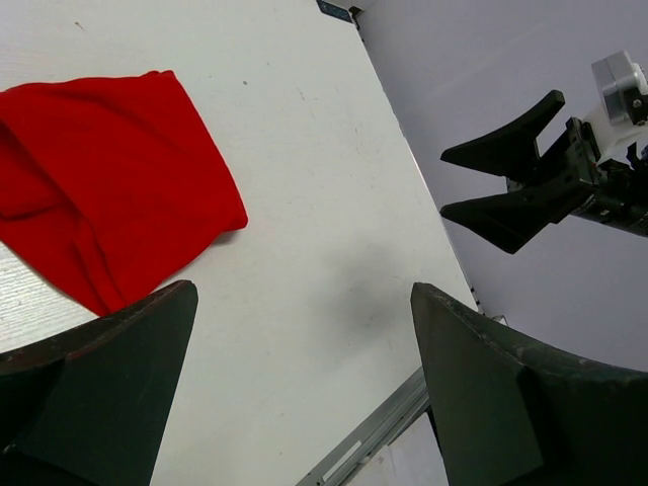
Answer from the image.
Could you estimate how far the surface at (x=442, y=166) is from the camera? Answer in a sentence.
The range from the camera to the surface at (x=442, y=166) is 87.8 cm.
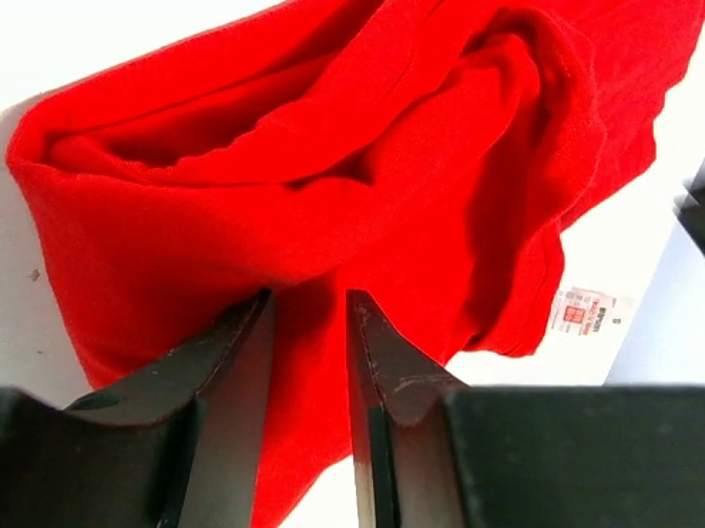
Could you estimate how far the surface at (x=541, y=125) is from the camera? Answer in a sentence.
The range from the camera to the surface at (x=541, y=125) is 18.9 cm.
